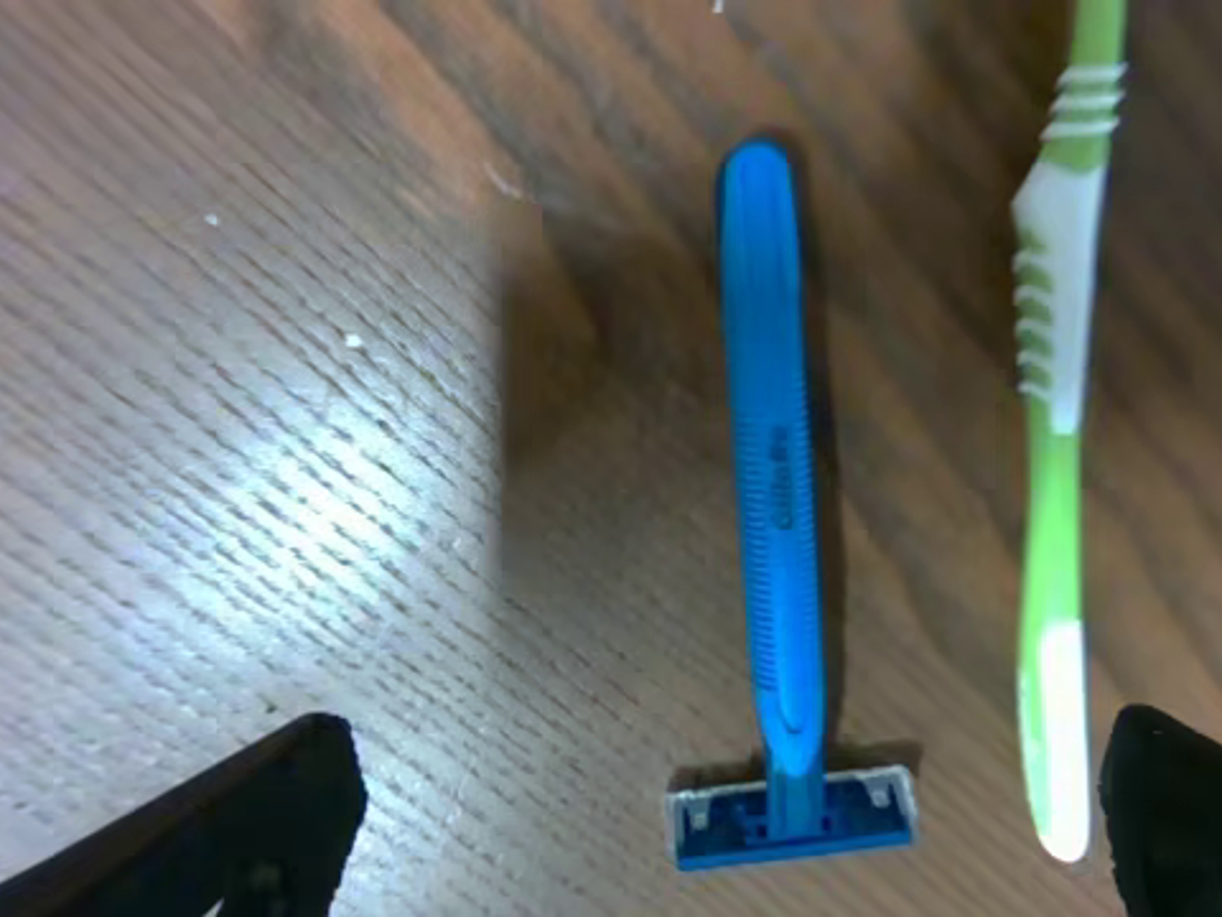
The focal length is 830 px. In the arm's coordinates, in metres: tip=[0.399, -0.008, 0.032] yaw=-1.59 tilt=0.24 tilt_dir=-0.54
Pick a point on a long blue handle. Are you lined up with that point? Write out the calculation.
Long blue handle: at (759, 179)
Spot straight below the gripper: (676, 603)
Gap right in the image ≈ 0.011 m
Gap up in the image ≈ 0.066 m
Image right, in the arm's axes = (cos(yaw), sin(yaw)) = (cos(-1.59), sin(-1.59)) = (-0.019, -1.000)
Image up, in the arm's axes = (-sin(yaw), cos(yaw)) = (1.000, -0.019)
Move = gap right × image right + gap up × image up = 0.011 × (-0.019, -1.000) + 0.066 × (1.000, -0.019) = (0.066, -0.012) m
Goal = tip + move = (0.399, -0.008) + (0.066, -0.012) = (0.465, -0.020) m
Length of the move = √(0.066² + (-0.012)²) = 0.067 m
Lined up (within 0.02 m)? 0.067 ≥ 0.02, so no
